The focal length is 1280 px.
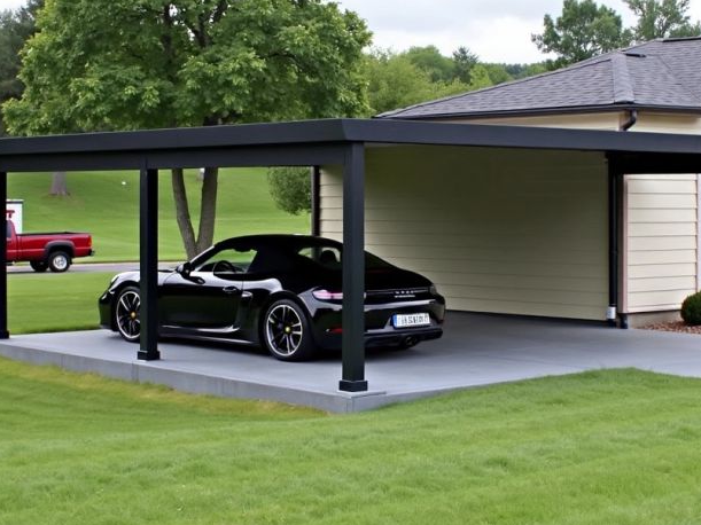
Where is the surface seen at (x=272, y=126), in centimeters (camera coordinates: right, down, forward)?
(-65, -114, 1086)

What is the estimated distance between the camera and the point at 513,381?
11.3m

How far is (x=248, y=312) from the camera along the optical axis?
1315 centimetres

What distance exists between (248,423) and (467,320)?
7873 millimetres

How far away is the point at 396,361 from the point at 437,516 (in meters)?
6.54

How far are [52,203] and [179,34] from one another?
50.1m

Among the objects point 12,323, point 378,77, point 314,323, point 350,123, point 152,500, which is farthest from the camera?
point 378,77

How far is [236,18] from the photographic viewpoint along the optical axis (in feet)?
71.1

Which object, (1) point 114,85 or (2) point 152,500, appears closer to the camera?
(2) point 152,500

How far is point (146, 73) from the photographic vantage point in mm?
22129

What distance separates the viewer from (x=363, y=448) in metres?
7.78

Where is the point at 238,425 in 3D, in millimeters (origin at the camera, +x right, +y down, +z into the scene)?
(-813, 1186, 9359)

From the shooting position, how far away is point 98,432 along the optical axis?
33.2 feet

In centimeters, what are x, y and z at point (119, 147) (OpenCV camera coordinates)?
(-228, -114, 1291)

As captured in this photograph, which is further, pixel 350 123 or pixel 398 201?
pixel 398 201

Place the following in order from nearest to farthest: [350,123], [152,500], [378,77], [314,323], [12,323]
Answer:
[152,500] → [350,123] → [314,323] → [12,323] → [378,77]

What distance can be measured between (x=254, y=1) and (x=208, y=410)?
38.6ft

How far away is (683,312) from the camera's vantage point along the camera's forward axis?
16.0 metres

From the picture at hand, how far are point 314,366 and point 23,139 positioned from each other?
170 inches

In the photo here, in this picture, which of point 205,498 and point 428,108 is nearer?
point 205,498

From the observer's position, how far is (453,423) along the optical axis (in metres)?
8.83

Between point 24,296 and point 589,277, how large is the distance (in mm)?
11819

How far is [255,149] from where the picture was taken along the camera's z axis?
11.3 meters
